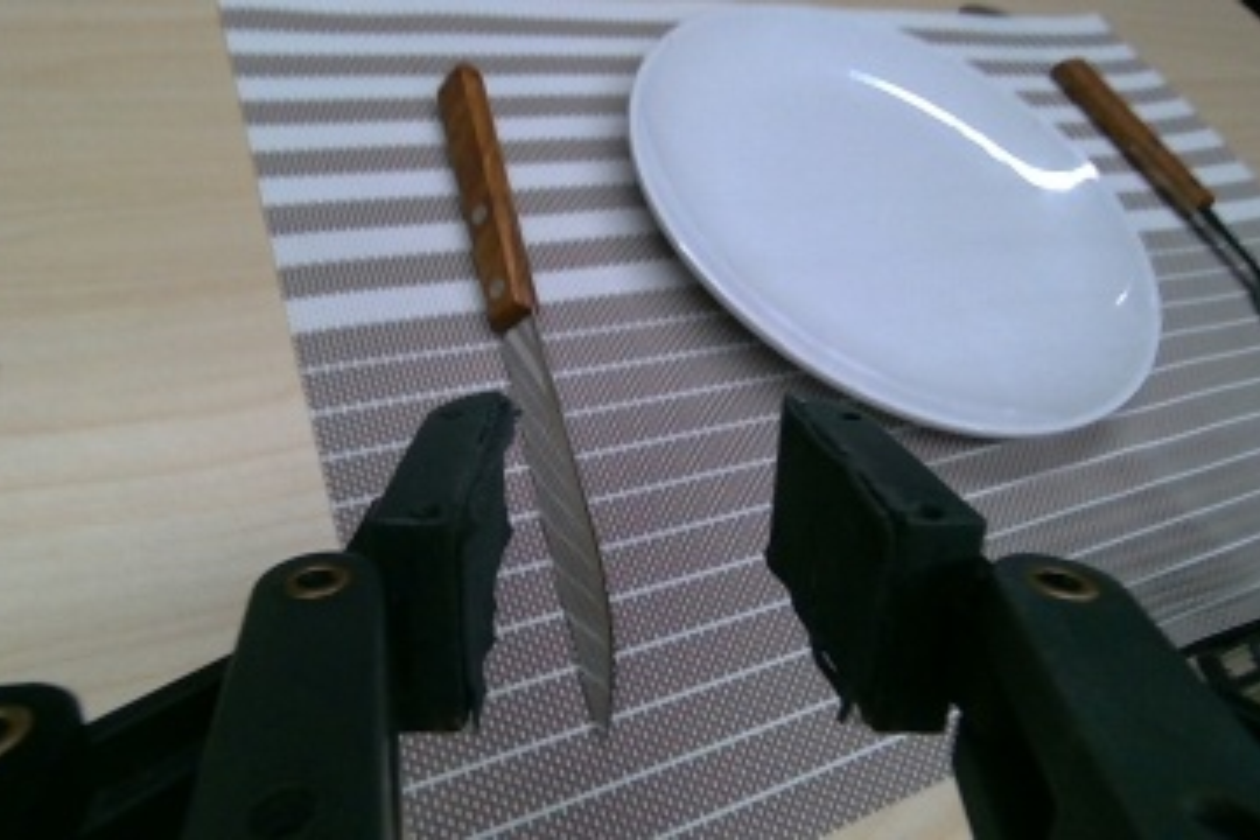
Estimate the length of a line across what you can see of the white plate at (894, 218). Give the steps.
Actual span ≈ 19.6 cm
Opposite edges: (641, 67), (1142, 375)
Span in pixels = √((1142 − 641)² + (375 − 67)²) = 588 px
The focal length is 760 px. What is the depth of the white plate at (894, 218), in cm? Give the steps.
Distance from the camera = focal length × actual span / span in pixels = 760 × 19.6 / 588 = 25.3 cm
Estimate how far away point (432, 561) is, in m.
0.07
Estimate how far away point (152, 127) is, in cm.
22.1
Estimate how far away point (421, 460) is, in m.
0.09
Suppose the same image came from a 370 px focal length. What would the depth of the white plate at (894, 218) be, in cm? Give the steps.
Distance from the camera = focal length × actual span / span in pixels = 370 × 19.6 / 588 = 12.3 cm
